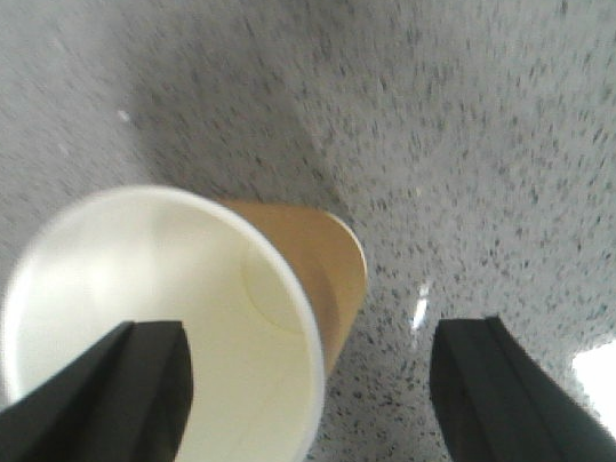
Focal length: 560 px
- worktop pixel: <527, 137>
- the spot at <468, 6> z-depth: 23 centimetres
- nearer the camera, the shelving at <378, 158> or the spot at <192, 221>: No shelving in view
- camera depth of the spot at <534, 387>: 9 centimetres
